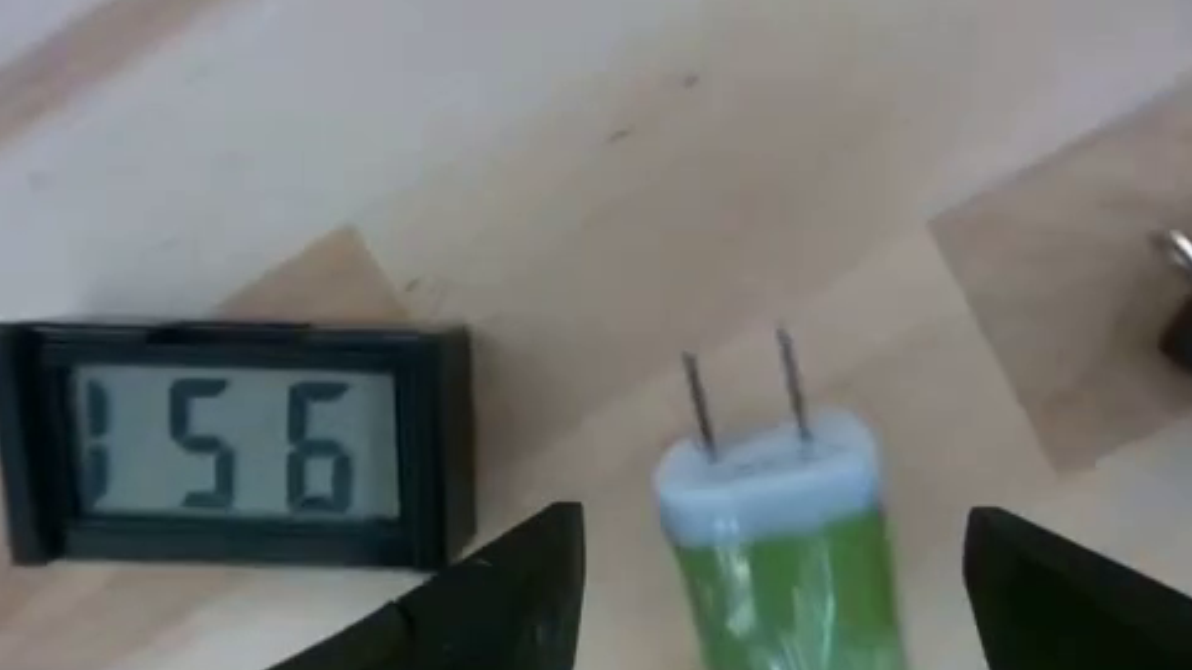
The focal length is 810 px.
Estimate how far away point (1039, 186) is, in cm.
11.8
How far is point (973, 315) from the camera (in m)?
0.122
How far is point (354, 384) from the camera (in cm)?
11.0
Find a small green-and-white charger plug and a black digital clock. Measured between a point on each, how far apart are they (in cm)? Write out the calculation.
Small green-and-white charger plug: at (787, 577), depth ~ 9.8 cm
Black digital clock: at (226, 441), depth ~ 11.2 cm
Offset in the image plane ~ 7.9 cm
Depth offset = 11.2 - 9.8 = 1.4 cm
Straight-line distance = sqrt(offset in the image plane**2 + depth offset**2) = sqrt(7.9**2 + 1.4**2) = 8.0 cm
